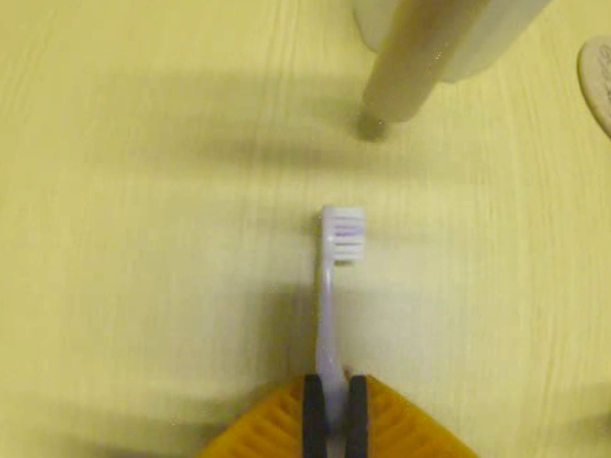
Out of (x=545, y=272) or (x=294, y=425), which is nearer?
(x=294, y=425)

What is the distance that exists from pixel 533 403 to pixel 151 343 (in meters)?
0.17

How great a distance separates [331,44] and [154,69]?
0.292 feet

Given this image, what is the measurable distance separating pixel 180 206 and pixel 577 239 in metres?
0.18

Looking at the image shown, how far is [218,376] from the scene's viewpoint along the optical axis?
0.525ft

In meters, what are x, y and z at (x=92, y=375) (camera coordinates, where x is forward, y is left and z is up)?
(0.157, 0.087, -0.069)

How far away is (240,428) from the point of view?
0.369 feet

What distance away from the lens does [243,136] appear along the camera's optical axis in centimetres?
18.5

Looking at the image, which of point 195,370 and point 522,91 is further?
point 522,91

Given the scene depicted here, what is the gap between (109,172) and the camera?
7.04 inches

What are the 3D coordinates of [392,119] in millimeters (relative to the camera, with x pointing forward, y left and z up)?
(158, -33, 47)

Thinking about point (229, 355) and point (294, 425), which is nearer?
point (294, 425)

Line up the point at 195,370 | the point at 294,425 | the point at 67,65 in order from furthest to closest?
1. the point at 67,65
2. the point at 195,370
3. the point at 294,425

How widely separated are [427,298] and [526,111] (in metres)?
0.12

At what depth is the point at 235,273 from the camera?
17.0 cm

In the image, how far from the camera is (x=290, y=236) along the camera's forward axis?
0.17 m

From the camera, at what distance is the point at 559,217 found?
184mm

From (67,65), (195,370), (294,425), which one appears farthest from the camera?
(67,65)

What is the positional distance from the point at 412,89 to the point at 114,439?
0.19 metres

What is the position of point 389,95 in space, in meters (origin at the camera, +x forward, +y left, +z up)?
(0.142, -0.029, 0.052)

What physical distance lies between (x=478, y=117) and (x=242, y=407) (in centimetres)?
18.1

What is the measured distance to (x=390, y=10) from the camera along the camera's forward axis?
0.16 m

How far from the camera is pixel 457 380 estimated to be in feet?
0.54
